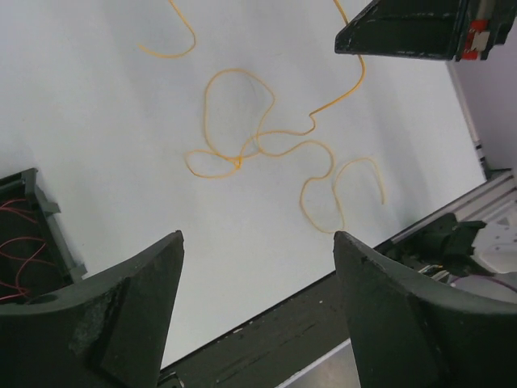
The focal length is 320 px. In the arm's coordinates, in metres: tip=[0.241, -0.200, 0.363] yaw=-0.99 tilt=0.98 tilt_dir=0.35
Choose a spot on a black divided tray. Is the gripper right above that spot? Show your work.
Black divided tray: pixel (42, 278)
Spot straight below the gripper: (185, 221)
Gap right in the picture ≈ -0.187 m
Gap up in the picture ≈ -0.073 m
Picture right, in the arm's axes = (cos(yaw), sin(yaw)) = (cos(-0.99), sin(-0.99)) = (0.549, -0.836)
Picture up, in the arm's axes = (-sin(yaw), cos(yaw)) = (0.836, 0.549)
Move = gap right * picture right + gap up * picture up = -0.187 * (0.549, -0.836) + (-0.073) * (0.836, 0.549) = (-0.164, 0.116) m
Goal = tip + move = (0.241, -0.200) + (-0.164, 0.116) = (0.077, -0.084) m
Length of the move = sqrt((-0.164)^2 + 0.116^2) = 0.201 m
Lined up (within 0.02 m)? 0.201 >= 0.02, so no
